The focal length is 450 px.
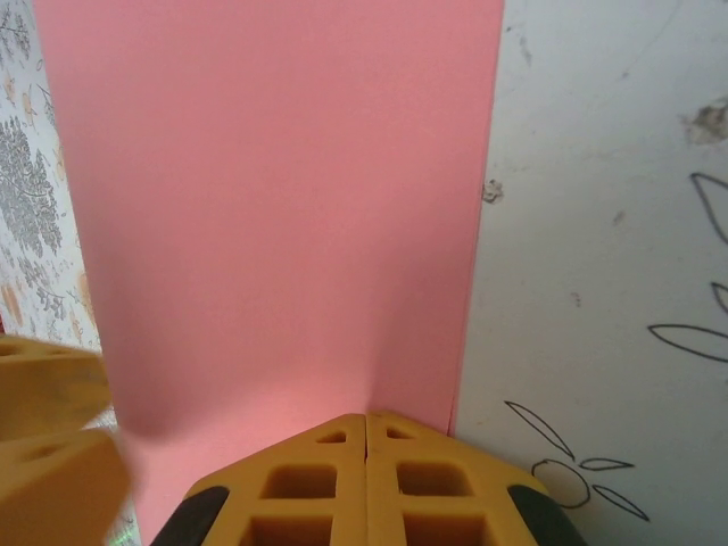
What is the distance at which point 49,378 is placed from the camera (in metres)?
0.126

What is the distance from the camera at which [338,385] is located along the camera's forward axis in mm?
96

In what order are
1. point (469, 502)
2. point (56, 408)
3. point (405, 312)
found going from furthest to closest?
point (56, 408)
point (405, 312)
point (469, 502)

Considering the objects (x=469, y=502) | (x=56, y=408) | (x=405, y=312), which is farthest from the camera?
(x=56, y=408)

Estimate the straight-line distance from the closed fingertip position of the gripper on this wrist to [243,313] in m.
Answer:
0.042

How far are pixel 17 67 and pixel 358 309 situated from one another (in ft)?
0.755

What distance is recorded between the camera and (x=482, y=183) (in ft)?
0.213

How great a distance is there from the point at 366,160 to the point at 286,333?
4.6 centimetres

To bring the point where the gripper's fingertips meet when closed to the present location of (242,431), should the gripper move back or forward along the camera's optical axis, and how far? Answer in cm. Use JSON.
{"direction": "forward", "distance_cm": 2.8}

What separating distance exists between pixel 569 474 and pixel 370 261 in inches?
1.84

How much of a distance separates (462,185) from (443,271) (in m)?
0.014

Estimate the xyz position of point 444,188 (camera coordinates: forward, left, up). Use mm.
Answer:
(69, -12, 13)

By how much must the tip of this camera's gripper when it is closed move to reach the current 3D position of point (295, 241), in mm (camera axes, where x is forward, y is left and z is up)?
(0, 15, 40)

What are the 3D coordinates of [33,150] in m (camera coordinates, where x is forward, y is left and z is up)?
(0.227, 0.169, 0.062)

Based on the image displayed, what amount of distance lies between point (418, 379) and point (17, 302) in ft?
1.369

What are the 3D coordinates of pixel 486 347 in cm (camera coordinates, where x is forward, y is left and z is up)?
(7.1, -1.9, -1.2)

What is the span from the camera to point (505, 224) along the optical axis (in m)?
0.064

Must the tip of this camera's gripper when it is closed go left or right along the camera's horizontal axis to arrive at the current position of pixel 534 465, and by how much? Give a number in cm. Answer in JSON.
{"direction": "right", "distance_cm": 2.6}

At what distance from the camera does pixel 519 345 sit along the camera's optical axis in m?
0.067

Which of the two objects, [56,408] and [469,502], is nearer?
[469,502]

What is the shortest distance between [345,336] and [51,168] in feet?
0.655

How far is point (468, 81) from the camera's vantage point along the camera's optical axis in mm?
63

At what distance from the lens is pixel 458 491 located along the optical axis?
0.072 m

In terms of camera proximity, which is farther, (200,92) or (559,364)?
(200,92)

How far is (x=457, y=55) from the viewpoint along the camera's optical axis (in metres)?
0.063

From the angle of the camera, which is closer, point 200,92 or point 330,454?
point 330,454

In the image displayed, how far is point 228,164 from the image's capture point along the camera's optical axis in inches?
3.93
